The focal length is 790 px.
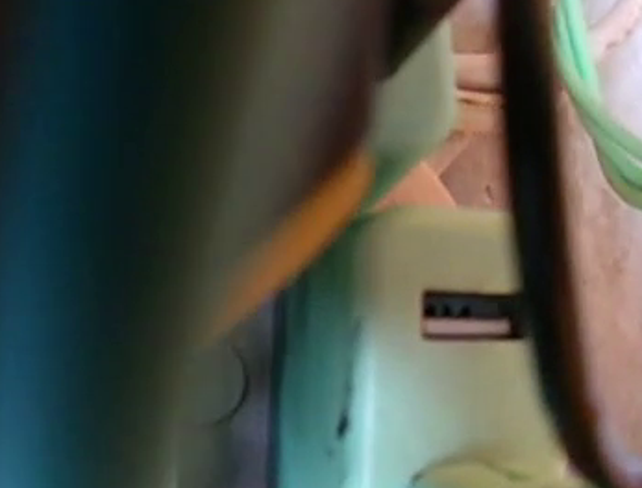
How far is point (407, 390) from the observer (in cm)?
7.5

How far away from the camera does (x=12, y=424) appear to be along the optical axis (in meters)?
0.03

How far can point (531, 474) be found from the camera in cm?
7.5

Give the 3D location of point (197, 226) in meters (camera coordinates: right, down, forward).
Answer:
(-0.005, -0.001, 0.032)

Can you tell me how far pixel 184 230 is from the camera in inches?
1.25

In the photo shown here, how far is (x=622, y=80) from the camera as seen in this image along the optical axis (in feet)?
0.58

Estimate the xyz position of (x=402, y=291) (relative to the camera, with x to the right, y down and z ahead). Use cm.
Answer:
(0.8, 0.5, 7.8)

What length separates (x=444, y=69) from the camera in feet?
0.28

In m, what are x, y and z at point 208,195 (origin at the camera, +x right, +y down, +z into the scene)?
(-0.005, -0.002, 0.032)

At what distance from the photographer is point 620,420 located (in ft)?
0.55

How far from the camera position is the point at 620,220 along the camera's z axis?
0.566ft

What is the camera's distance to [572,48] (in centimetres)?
14.9
